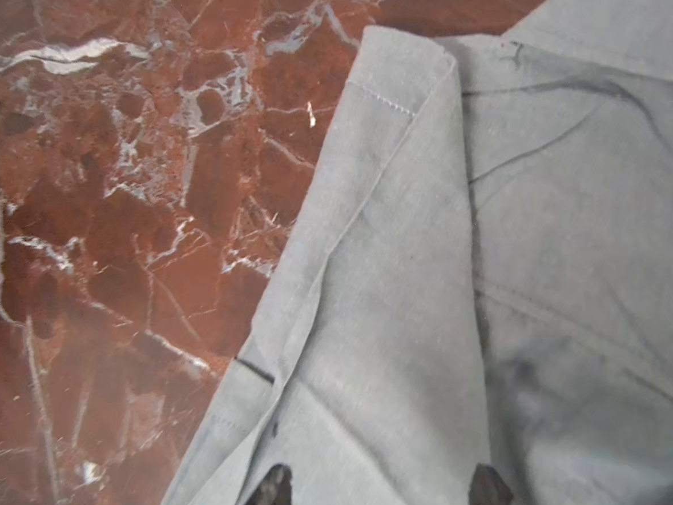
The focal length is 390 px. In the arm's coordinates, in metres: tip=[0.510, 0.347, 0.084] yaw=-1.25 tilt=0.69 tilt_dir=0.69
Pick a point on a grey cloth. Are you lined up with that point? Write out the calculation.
Grey cloth: at (609, 268)
Going straight down, the gripper lands at: (418, 424)
Offset right in the image ≈ 0.073 m
Offset up in the image ≈ 0.055 m
Image right, in the arm's axes = (cos(yaw), sin(yaw)) = (cos(-1.25), sin(-1.25)) = (0.315, -0.949)
Image up, in the arm's axes = (-sin(yaw), cos(yaw)) = (0.949, 0.315)
Move = offset right * image right + offset up * image up = 0.073 * (0.315, -0.949) + 0.055 * (0.949, 0.315) = (0.075, -0.052) m
Target = tip + move = (0.510, 0.347) + (0.075, -0.052) = (0.585, 0.295) m
Length of the move = sqrt(0.075^2 + (-0.052)^2) = 0.091 m
Lined up (within 0.02 m)? 0.091 >= 0.02, so no
